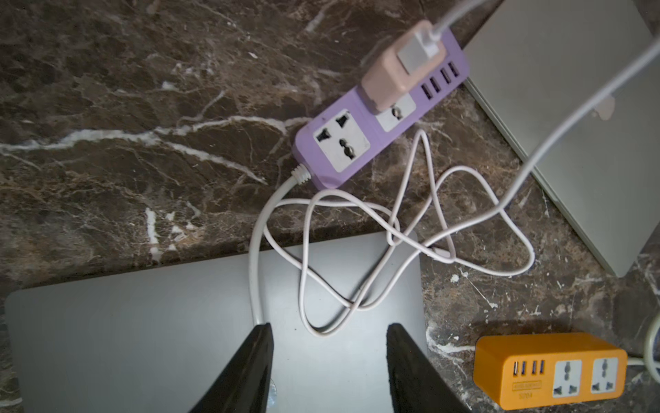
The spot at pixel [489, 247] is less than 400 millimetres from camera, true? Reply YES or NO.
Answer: YES
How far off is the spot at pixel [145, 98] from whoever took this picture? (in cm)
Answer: 17.6 centimetres
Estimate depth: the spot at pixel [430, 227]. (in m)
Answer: 0.226 metres
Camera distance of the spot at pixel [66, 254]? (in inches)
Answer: 6.6 inches
